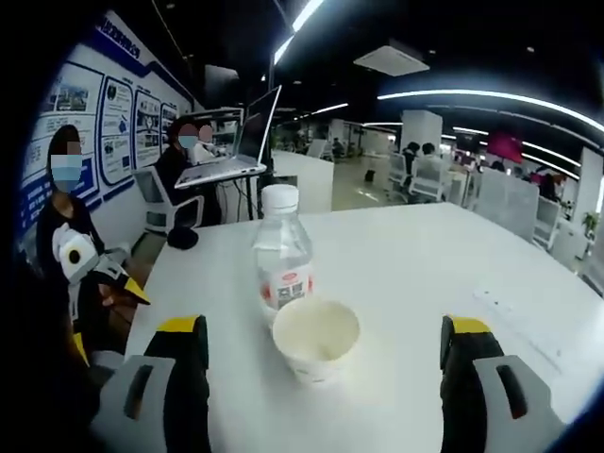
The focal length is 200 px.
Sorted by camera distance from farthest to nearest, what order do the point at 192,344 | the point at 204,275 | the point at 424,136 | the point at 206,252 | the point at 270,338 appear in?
1. the point at 424,136
2. the point at 206,252
3. the point at 204,275
4. the point at 270,338
5. the point at 192,344

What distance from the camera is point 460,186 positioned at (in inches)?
116.23

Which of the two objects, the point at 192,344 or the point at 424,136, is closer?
the point at 192,344

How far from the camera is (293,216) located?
17.1cm

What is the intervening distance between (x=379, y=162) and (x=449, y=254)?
14.994 feet

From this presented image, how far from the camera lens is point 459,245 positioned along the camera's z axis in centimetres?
46.0

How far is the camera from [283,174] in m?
1.853

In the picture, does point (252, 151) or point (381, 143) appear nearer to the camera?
point (252, 151)

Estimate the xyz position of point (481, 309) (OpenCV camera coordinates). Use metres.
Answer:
(0.282, 0.141, 0.249)

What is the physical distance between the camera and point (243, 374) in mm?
166

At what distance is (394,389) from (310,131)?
561.0cm

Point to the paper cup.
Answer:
[316, 338]

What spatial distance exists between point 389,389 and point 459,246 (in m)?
0.445

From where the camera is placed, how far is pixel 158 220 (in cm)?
107.9

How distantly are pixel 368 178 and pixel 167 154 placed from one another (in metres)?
4.320

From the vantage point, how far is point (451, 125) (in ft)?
12.482

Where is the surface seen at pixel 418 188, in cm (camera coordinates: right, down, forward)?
(136.9, -58.7, 258.2)

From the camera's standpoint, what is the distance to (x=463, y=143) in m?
2.675
